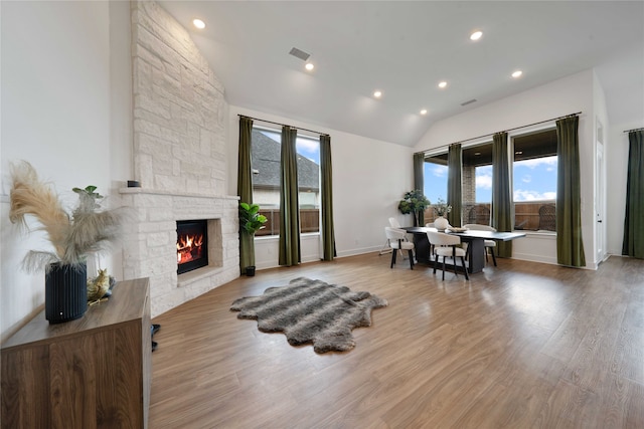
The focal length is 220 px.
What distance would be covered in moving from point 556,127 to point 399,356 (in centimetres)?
559

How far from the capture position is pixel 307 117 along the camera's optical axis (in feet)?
16.4

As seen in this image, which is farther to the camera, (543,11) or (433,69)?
(433,69)

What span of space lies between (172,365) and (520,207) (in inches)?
270

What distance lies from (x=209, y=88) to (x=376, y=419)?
4.38 meters

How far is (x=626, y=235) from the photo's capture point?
16.2ft

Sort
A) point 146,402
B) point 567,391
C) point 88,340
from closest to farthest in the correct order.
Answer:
point 88,340, point 146,402, point 567,391

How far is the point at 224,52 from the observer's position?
11.2 ft

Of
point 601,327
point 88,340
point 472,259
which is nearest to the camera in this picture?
point 88,340

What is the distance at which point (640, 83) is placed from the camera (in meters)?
4.25

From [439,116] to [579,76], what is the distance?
251 centimetres

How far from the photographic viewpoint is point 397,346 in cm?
190

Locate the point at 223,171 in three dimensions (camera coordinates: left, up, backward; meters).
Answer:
(1.67, 0.74, -3.72)

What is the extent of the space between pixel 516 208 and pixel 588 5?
12.0 feet

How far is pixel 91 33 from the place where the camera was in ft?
6.58

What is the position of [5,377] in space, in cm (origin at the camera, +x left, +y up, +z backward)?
(120, -62, -82)

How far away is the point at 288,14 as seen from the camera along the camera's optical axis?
279cm

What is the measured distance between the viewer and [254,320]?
2393 millimetres

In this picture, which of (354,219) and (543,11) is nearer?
(543,11)

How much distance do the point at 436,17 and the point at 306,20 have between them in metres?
1.71

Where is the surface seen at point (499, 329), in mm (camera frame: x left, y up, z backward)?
(-1742, -1125, -2137)

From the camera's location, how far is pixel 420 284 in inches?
136
